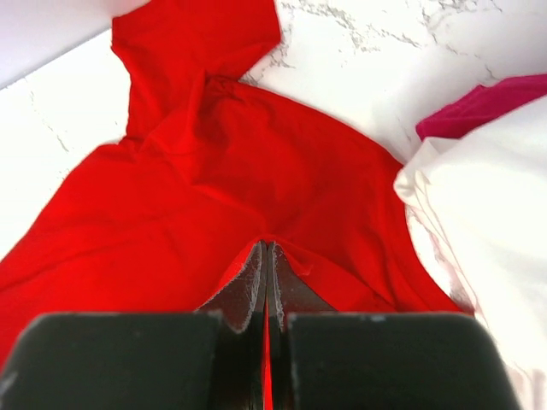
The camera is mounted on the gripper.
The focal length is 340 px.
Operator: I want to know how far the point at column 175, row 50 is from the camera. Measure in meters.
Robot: 0.316 m
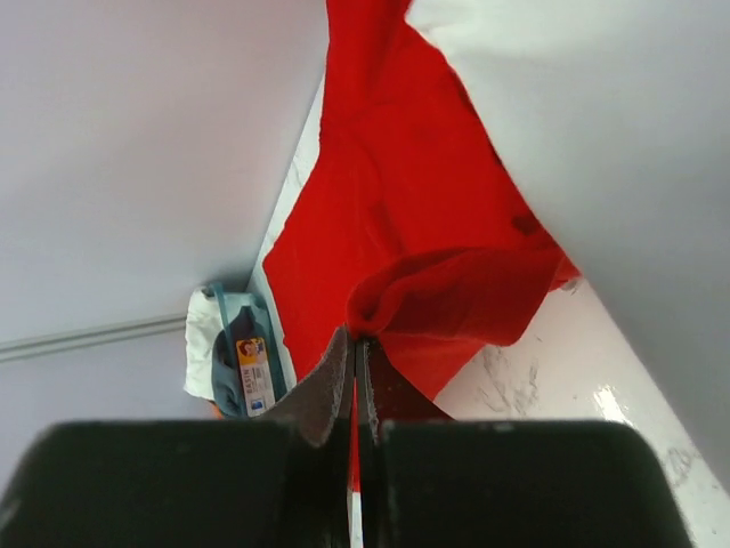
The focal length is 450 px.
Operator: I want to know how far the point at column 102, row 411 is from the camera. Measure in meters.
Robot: 0.836 m
